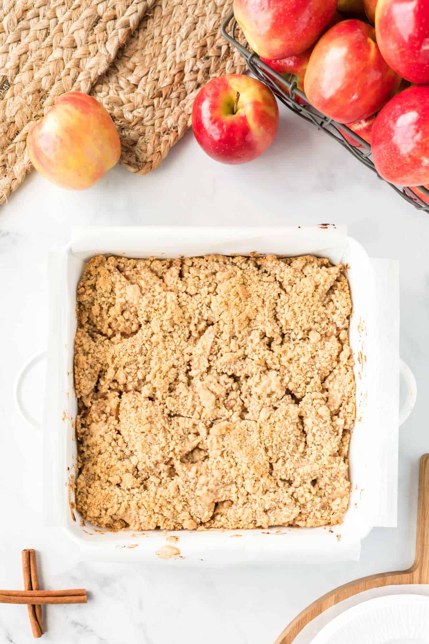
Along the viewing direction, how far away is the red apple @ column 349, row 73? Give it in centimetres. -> 58.7 centimetres
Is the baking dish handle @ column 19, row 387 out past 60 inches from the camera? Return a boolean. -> false
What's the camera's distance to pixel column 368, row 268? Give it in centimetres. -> 66.0 centimetres
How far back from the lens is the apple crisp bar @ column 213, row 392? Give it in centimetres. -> 68.8 centimetres
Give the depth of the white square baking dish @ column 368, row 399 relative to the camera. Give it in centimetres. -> 66.4 centimetres
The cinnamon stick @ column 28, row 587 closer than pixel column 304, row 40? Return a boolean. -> false
